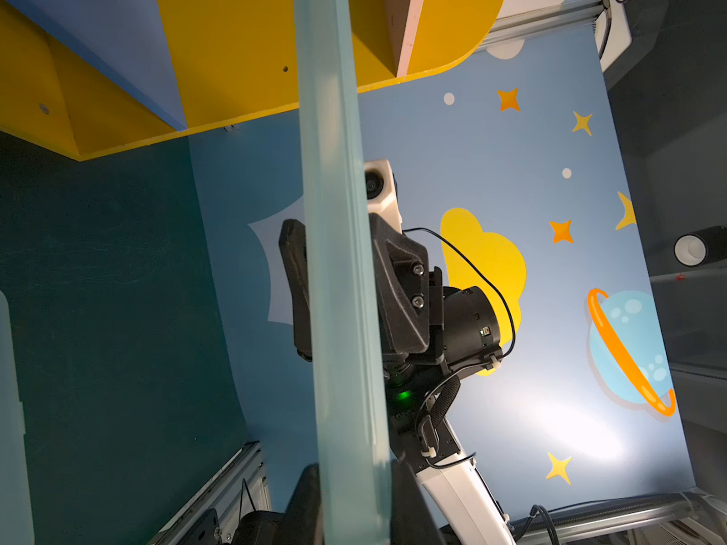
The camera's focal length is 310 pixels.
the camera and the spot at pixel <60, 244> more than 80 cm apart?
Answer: No
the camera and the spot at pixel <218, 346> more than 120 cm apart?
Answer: No
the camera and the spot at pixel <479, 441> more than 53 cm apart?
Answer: Yes
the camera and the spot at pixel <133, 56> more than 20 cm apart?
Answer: Yes
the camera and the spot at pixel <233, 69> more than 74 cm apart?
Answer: No
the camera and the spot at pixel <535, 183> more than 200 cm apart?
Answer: No
